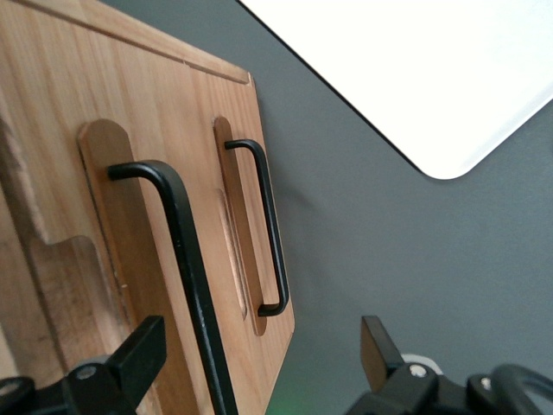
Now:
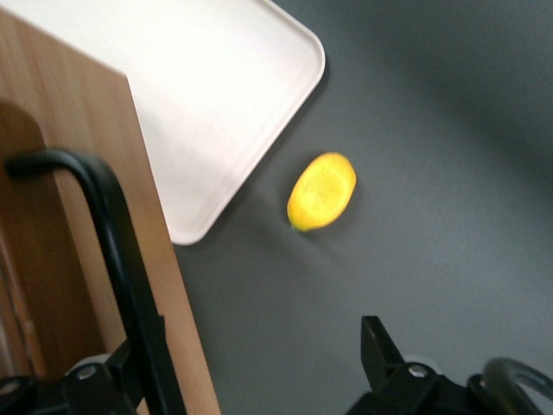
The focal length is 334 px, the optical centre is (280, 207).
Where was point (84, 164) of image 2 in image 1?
moved
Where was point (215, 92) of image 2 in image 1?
[513, 13]
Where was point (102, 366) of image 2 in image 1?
on the gripper
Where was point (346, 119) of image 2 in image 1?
out of view
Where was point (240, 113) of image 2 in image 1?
[539, 39]
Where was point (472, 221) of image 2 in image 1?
out of view
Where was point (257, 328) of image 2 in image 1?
[494, 271]
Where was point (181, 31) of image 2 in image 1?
out of view
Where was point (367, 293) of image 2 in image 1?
out of view
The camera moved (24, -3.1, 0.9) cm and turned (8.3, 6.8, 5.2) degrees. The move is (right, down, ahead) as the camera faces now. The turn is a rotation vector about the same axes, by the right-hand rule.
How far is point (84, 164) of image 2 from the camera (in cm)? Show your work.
In image 1: it moved, so can't triangulate
Depth by eye ≈ 11.2 cm
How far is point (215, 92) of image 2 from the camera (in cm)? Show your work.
In image 1: (513, 13)
Lens distortion: small
Without the rotation = (513, 13) rotated by (-8.3, -6.8, -5.2) degrees = (431, 68)
Disparity in x = 431 - 215 = 216 px
Pixels from centre = 431 - 280 = 151 px
Depth = (focal length * move right - pixels from centre * move ahead) / disparity = (334 * 24 - 151 * 0.9) / 216 = (8016 - 135.9) / 216 = 7880.1 / 216 = 36.5 cm
